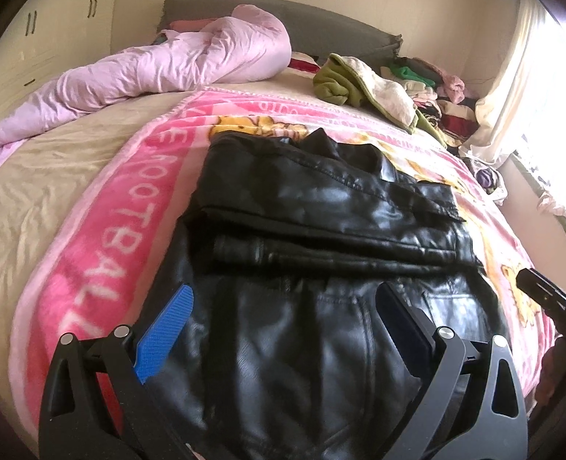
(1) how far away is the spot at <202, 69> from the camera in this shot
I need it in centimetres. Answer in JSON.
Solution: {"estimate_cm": 56.2}
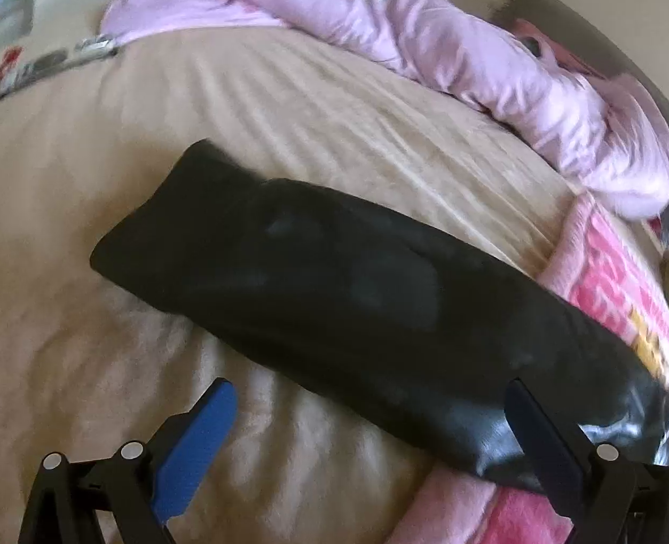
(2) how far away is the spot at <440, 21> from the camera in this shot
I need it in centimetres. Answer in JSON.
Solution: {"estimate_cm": 38.7}
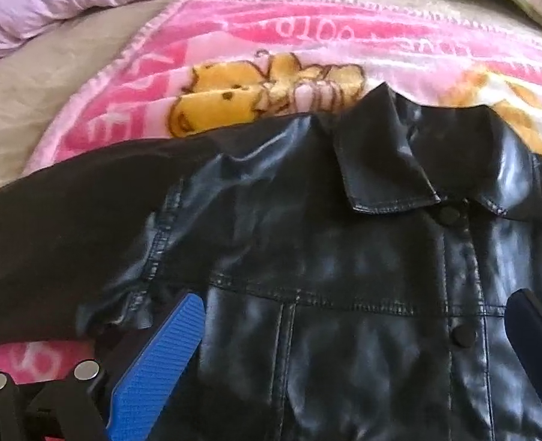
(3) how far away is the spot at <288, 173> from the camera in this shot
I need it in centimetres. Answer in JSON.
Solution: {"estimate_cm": 28.5}
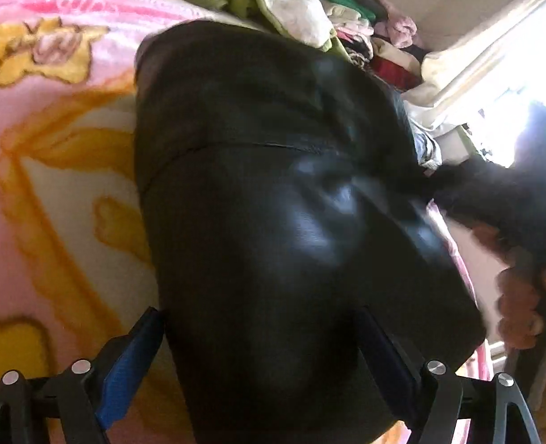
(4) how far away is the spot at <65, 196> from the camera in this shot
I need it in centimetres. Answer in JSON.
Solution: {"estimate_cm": 13.6}
